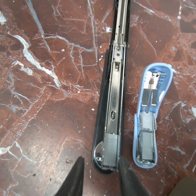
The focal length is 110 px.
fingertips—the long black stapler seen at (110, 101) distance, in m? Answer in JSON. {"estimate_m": 0.056}
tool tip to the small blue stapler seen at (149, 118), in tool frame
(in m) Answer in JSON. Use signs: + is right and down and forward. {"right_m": 0.060, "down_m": -0.009, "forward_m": 0.045}
